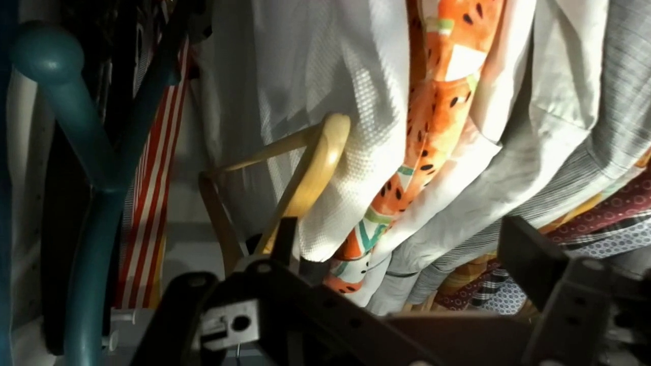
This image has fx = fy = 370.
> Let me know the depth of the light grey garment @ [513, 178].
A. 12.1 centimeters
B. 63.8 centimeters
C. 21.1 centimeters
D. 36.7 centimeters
C
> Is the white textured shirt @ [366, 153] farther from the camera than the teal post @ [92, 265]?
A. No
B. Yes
A
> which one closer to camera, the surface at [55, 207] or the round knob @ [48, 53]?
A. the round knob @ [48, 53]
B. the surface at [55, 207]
A
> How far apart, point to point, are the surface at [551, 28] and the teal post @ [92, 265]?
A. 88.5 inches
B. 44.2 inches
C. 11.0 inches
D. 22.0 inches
C
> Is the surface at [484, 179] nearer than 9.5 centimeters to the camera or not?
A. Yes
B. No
B
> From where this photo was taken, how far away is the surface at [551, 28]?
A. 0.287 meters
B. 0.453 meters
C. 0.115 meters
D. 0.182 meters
D
